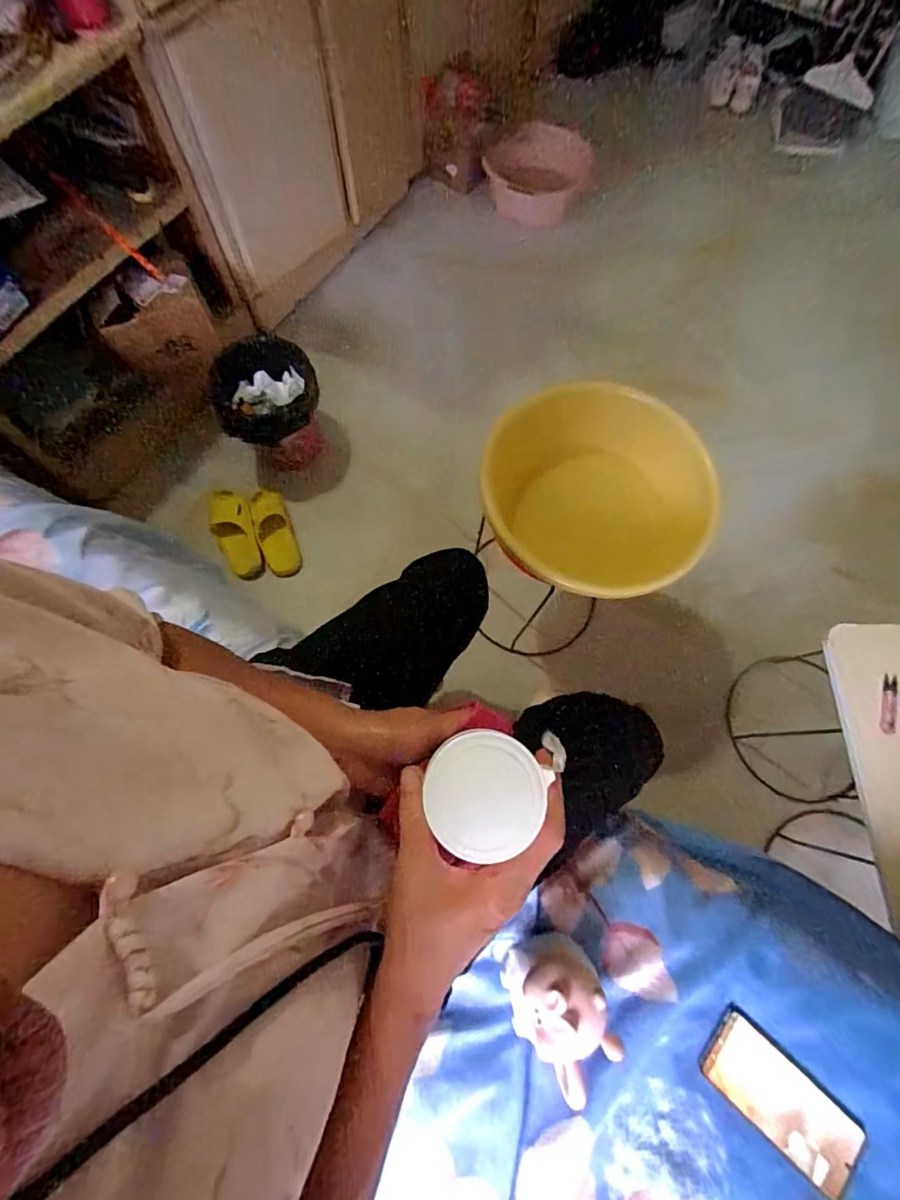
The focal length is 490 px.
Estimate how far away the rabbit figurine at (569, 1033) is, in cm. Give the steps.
Edges: (525, 938), (582, 1109)
Real size: about 18.4 cm
Apparent size = sqrt((582 - 525)^2 + (1109 - 938)^2) = 180 px
Depth = focal length * real size / apparent size = 490 * 18.4 / 180 = 50.1 cm
